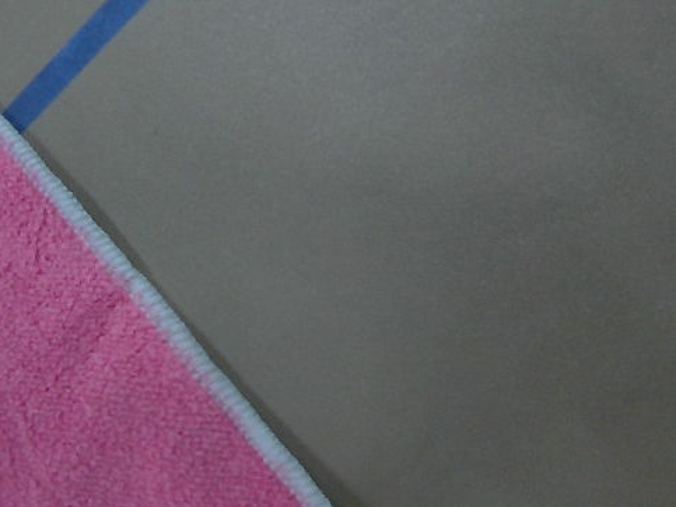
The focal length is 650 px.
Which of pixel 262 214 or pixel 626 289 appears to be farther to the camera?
pixel 262 214

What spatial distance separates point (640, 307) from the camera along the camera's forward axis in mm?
150

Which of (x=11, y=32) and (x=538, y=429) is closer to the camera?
(x=538, y=429)

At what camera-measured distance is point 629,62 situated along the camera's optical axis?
153 millimetres

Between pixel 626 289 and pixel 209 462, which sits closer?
pixel 626 289

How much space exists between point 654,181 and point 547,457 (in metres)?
0.07

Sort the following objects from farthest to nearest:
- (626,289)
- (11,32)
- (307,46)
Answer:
1. (11,32)
2. (307,46)
3. (626,289)

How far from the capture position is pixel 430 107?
163mm

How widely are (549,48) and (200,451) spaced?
0.14 meters

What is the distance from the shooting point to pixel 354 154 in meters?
0.17

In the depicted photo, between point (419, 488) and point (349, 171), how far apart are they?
81mm

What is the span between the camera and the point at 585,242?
0.505 feet

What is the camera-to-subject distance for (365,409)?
16.4 cm

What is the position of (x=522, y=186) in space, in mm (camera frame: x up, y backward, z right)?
(16, -158, 44)

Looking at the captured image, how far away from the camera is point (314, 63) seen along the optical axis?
0.17 meters

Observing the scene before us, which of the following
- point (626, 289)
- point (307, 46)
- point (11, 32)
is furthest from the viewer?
point (11, 32)

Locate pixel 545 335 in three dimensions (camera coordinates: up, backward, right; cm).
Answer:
(-1.9, -15.5, 4.8)

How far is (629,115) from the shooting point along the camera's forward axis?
6.01 inches

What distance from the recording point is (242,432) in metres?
0.17

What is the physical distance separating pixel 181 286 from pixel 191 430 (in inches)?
1.55

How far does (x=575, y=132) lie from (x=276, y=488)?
11.6cm

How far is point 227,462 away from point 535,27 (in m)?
0.14

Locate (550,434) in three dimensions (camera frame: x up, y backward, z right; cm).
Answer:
(-4.2, -15.4, 4.9)
